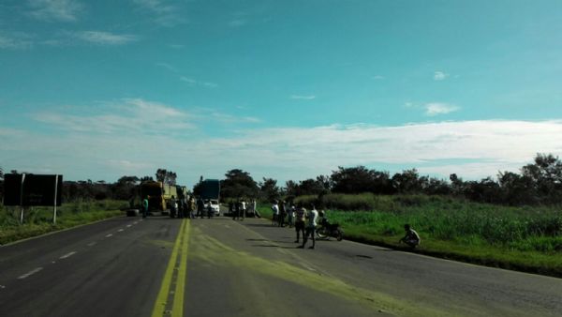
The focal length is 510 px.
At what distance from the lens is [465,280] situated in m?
12.1

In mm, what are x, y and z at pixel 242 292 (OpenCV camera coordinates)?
(-733, 2516, 9523)

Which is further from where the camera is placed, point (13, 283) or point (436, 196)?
point (436, 196)

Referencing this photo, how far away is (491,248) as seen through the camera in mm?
20703

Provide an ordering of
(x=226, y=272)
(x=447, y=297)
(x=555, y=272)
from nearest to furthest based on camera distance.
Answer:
(x=447, y=297)
(x=226, y=272)
(x=555, y=272)

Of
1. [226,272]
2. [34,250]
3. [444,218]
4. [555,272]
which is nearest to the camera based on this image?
[226,272]

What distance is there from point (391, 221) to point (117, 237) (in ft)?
60.9

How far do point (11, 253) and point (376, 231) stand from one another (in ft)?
63.1

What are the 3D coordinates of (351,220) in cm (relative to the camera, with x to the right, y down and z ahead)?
(548, 482, 3912)

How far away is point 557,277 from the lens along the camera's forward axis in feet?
45.3

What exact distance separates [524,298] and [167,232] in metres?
19.1

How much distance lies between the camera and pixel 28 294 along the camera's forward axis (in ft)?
29.6

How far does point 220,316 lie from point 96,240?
15041mm

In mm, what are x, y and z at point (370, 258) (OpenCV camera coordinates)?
(2952, 3292, 16672)

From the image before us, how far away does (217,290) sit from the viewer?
969 centimetres

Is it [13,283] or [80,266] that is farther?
[80,266]

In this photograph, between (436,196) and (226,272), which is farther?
(436,196)

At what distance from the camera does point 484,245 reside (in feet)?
72.1

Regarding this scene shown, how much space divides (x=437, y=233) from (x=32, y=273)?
19954mm

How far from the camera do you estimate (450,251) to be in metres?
19.0

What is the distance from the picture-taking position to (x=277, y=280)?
1099 cm

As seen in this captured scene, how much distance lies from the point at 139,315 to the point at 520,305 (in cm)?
663

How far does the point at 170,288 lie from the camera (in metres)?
9.75
